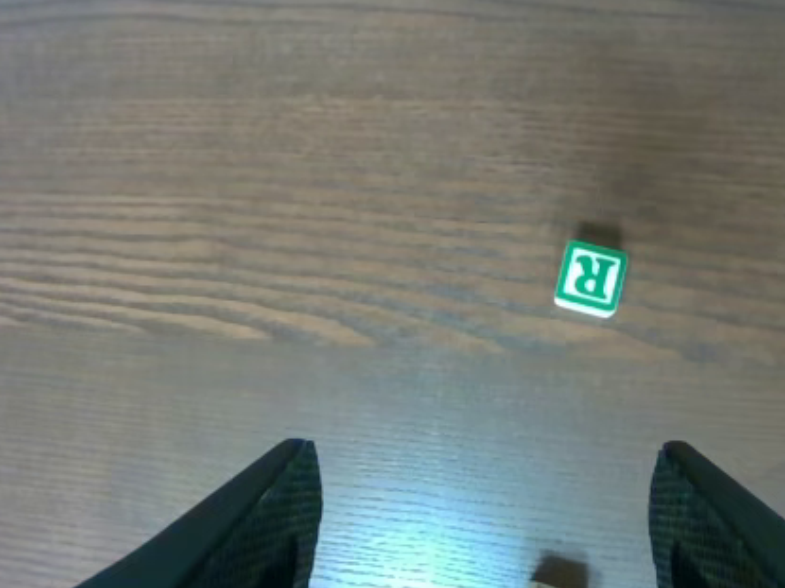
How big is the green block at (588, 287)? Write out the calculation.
True size ~ 3.3 cm
Edge pixels: (582, 313), (599, 247)
Size in the image = sqrt((599 - 582)**2 + (313 - 247)**2) = 68 px
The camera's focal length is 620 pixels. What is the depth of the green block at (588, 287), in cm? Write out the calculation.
Distance = focal length * true size / size in the image = 620 * 3.3 / 68 = 30.1 cm
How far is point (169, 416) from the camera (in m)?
0.338
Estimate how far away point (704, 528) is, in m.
0.072
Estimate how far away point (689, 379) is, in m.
0.309
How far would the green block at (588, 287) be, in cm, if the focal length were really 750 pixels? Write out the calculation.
Distance = focal length * true size / size in the image = 750 * 3.3 / 68 = 36.4 cm
